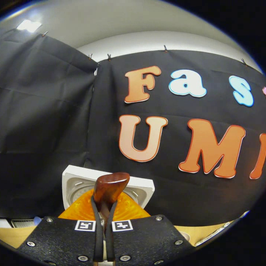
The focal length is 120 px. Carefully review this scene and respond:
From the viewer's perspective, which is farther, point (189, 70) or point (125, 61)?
point (125, 61)

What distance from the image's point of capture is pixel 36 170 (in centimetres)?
48.9

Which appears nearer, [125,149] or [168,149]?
[168,149]

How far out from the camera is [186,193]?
1.745 ft

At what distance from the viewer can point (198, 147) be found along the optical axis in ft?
1.810

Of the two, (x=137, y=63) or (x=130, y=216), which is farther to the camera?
(x=137, y=63)

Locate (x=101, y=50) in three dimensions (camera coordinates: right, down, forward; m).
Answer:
(-0.257, -1.001, 0.934)

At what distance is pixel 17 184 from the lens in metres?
0.359

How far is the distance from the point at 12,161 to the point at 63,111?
0.486m

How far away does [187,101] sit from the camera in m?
0.601

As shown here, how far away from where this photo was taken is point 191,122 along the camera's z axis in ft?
1.911

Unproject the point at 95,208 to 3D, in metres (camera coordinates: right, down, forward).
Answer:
(-0.030, 0.081, 0.087)

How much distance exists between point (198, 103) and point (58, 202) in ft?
3.947

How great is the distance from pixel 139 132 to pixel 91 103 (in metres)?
0.494

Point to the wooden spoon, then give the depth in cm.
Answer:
(109, 190), 9.4 cm

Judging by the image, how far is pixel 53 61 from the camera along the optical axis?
20.86 inches

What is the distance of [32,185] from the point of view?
45.4 centimetres

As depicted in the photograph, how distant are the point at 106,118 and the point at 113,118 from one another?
0.056 metres
